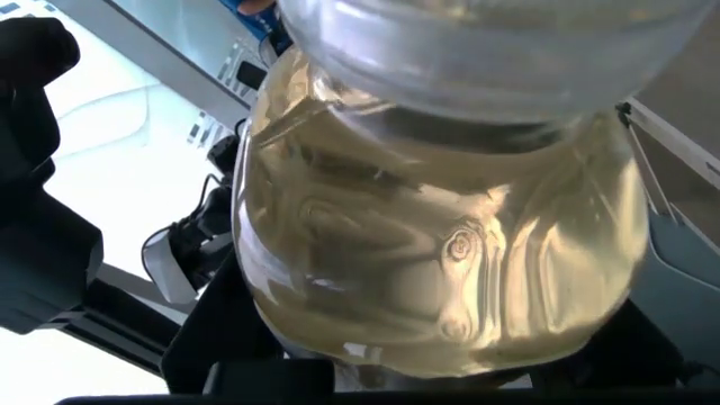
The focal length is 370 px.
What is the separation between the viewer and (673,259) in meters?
1.044

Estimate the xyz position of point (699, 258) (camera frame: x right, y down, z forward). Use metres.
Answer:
(0.938, 0.157, 1.000)

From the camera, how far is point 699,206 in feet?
3.135

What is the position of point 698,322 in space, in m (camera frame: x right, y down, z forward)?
(0.871, 0.311, 0.932)

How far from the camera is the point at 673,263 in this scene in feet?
3.409

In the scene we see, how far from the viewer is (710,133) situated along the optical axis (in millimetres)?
490

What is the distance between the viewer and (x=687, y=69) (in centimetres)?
56.4

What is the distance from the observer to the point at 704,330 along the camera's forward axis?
3.003 feet

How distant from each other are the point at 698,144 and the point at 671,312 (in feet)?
2.374

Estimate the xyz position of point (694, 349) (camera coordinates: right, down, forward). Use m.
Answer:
(0.841, 0.371, 0.910)

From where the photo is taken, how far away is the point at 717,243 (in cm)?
89.2

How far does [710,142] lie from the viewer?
0.484m

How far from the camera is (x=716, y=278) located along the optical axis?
0.955 m

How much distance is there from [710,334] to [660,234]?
29.0 cm
